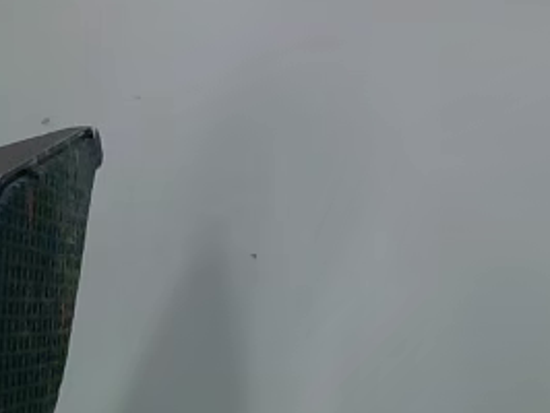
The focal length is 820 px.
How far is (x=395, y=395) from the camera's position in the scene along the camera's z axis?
15.5 cm

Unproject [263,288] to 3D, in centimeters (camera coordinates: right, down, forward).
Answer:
(-0.2, 1.6, 16.2)

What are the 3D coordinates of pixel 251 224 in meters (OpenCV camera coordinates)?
(-0.005, 0.003, 0.170)

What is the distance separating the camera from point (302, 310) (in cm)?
16.1

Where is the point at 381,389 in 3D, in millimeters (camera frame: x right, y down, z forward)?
(20, 34, 155)

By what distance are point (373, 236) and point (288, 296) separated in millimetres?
26

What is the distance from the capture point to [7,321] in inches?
2.88

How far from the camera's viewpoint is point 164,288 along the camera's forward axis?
0.508 ft

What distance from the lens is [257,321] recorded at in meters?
0.16

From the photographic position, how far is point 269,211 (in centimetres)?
17.4

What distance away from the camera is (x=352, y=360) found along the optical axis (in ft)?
0.52

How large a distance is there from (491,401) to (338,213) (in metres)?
0.05

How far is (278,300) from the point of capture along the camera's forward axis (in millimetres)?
160

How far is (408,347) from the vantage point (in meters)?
0.16
